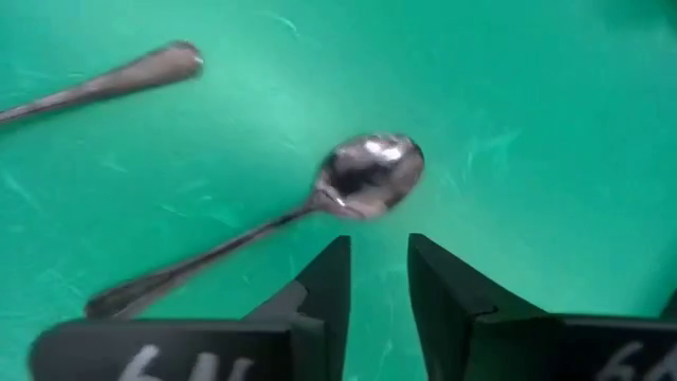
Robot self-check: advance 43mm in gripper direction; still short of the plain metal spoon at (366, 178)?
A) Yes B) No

A

